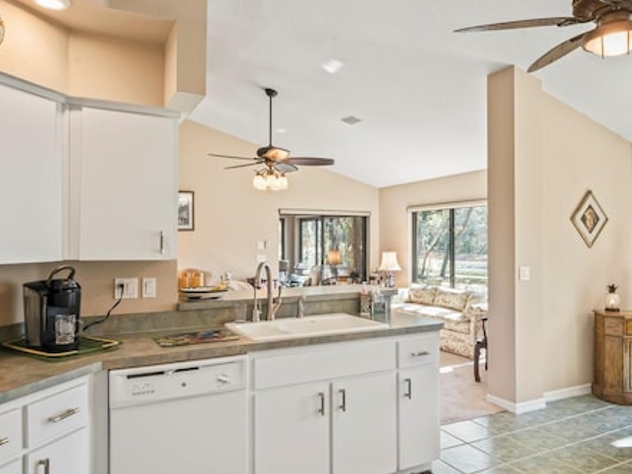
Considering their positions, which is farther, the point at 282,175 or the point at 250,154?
the point at 250,154

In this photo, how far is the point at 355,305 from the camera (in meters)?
3.12

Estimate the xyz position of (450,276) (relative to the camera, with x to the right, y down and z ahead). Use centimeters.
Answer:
(226, 67, 740)

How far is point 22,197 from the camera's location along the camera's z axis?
200cm

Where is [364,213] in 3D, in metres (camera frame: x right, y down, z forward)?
(0.97, -0.47, 8.93)

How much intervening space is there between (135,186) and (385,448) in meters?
2.00

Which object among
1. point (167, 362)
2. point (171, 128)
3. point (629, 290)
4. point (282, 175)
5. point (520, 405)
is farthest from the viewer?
point (282, 175)

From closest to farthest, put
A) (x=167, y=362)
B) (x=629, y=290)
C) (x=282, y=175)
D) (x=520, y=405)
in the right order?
(x=167, y=362)
(x=520, y=405)
(x=629, y=290)
(x=282, y=175)

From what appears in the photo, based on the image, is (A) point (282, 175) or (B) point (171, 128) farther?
(A) point (282, 175)

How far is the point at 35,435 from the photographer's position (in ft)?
5.47

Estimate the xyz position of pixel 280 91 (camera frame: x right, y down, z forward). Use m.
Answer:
(-0.41, -1.73, 5.38)

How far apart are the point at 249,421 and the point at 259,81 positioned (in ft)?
13.2

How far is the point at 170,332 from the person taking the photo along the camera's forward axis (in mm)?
2525

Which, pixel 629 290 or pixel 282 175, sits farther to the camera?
pixel 282 175

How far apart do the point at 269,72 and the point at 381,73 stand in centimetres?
127

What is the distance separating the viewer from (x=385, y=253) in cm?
852

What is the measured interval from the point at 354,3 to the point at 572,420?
12.1ft

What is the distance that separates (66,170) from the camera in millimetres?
2203

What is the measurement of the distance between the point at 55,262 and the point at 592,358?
184 inches

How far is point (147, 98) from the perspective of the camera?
8.48 feet

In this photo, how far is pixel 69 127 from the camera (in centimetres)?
221

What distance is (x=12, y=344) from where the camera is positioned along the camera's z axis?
7.09ft

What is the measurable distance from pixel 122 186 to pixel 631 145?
4976 mm
